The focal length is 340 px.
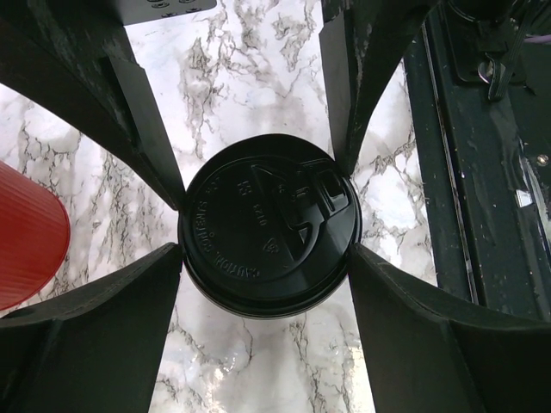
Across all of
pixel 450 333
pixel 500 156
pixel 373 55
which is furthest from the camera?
pixel 500 156

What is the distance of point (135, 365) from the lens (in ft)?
0.336

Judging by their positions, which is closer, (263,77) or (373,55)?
(373,55)

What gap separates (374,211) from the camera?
0.937 ft

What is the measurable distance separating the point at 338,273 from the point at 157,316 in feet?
0.242

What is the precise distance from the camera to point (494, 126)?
1.046ft

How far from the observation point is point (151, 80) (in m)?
0.319

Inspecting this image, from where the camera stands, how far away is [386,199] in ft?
0.951

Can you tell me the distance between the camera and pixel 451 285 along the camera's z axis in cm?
27.0

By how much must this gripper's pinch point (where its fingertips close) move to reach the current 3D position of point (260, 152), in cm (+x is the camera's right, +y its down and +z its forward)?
(-0.2, -4.7, 1.5)

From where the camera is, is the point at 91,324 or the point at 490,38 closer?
the point at 91,324

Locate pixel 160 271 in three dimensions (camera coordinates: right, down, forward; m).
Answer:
(-0.043, 0.022, 0.124)

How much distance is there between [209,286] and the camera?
0.145 meters

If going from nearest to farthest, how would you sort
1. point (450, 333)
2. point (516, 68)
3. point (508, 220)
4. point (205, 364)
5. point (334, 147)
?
point (450, 333) < point (334, 147) < point (205, 364) < point (508, 220) < point (516, 68)

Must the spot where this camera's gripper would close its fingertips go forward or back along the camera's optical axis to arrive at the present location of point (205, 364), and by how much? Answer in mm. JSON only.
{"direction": "forward", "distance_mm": 93}

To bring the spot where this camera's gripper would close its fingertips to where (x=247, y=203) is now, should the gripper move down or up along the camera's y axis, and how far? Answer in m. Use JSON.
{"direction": "up", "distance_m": 0.022}

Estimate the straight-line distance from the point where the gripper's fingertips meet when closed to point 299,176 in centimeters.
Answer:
3.9

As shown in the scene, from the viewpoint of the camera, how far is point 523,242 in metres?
0.283

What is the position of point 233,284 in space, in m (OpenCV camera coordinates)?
(-0.018, 0.031, 0.141)

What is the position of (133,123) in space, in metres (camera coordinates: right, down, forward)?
(-0.050, -0.030, 0.116)

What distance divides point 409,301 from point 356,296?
5.3 cm

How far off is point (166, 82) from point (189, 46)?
4.8 centimetres

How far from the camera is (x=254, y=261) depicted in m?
0.144

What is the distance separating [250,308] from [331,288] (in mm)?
36

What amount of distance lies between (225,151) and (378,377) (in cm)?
11.8

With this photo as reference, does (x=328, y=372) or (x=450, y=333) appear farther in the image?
(x=328, y=372)
